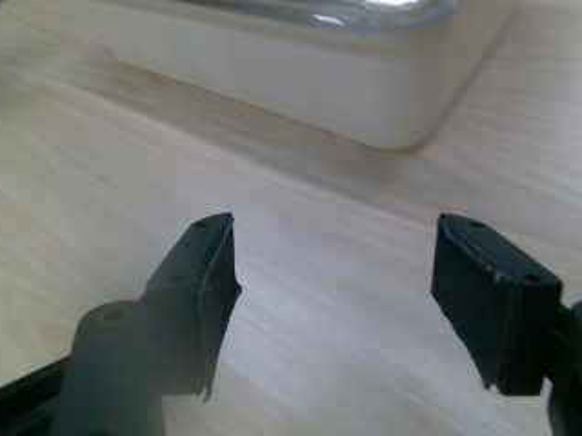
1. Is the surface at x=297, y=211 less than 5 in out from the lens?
no
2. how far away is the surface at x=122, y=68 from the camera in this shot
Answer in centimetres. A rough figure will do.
roughly 34 cm
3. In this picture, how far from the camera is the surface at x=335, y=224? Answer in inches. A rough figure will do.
roughly 8 in
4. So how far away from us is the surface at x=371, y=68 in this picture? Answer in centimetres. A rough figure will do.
roughly 17 cm
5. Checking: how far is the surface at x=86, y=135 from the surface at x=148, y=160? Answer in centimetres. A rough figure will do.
roughly 7 cm
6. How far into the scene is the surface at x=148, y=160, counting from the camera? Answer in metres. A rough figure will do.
roughly 0.26 m
